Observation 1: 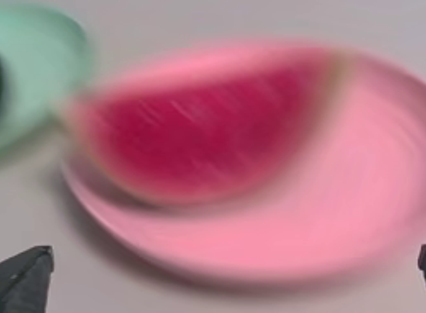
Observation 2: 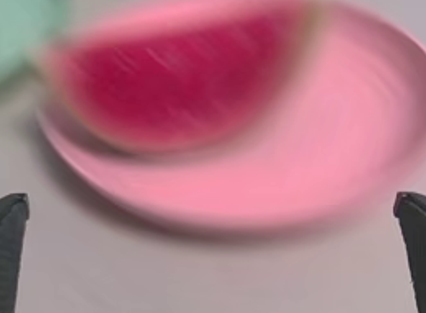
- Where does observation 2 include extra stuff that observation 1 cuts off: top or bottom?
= bottom
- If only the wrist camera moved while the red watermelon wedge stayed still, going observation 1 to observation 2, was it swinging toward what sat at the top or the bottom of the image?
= the bottom
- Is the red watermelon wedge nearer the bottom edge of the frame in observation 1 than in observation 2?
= yes
